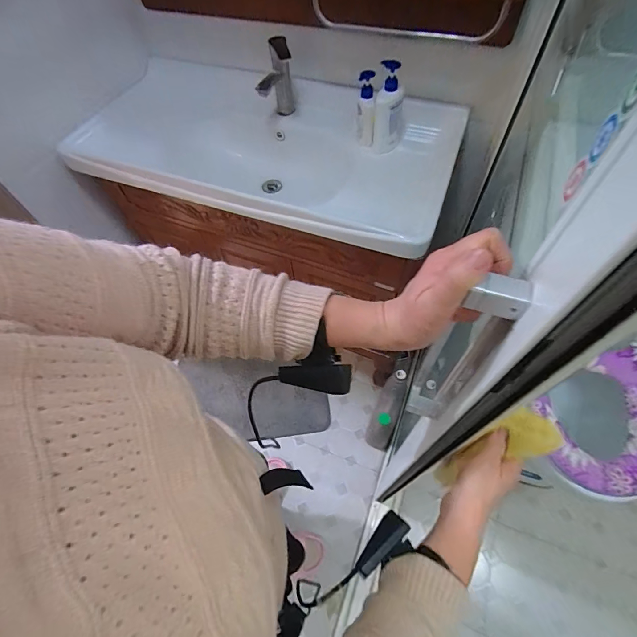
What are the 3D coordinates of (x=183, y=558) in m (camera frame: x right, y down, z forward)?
(-0.075, 0.134, 0.196)

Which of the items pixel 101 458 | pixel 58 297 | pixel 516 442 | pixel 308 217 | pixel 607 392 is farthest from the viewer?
pixel 607 392

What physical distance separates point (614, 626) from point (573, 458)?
0.603 m

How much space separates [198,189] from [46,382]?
773mm

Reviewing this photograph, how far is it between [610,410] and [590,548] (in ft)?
1.551

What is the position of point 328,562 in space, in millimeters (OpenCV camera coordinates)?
(33, 766, 1097)

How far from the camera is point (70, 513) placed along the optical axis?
168mm

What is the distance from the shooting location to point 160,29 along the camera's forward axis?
1032mm

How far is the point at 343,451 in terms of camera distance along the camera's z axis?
127.7cm

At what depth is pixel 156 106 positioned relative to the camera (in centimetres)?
112.4

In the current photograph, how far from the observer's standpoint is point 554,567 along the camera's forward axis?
1.085m

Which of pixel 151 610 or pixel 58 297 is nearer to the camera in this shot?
pixel 151 610

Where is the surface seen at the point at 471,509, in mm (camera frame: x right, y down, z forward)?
(166, 207, 380)

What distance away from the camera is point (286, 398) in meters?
1.362

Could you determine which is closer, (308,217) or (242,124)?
(308,217)

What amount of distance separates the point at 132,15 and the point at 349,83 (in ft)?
2.147

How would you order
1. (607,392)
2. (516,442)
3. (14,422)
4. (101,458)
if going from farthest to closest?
(607,392) → (516,442) → (101,458) → (14,422)

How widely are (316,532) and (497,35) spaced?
1.419m

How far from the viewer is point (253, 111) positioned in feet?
3.449

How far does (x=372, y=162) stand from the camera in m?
0.948

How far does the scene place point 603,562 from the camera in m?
1.098

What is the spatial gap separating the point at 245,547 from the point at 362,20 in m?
1.013

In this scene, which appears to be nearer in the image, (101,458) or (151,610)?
(151,610)
